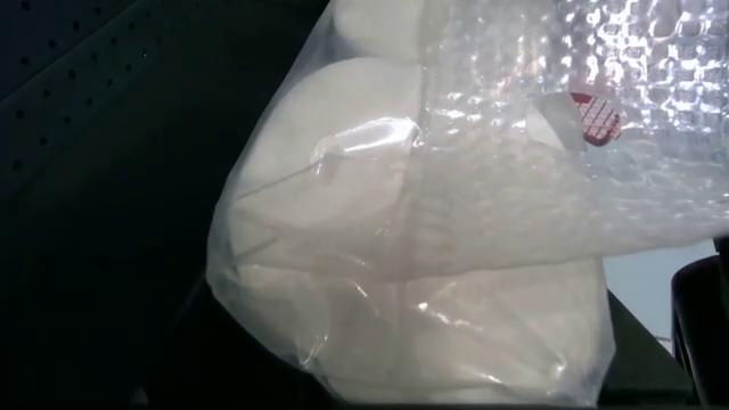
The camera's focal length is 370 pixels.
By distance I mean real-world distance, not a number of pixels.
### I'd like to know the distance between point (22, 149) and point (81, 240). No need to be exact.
Around 82 millimetres, point to point.

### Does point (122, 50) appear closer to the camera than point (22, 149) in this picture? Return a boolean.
false

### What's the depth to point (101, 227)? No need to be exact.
Point (101, 227) sits about 243 millimetres away.

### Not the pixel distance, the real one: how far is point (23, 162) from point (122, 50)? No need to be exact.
They're about 113 millimetres apart.

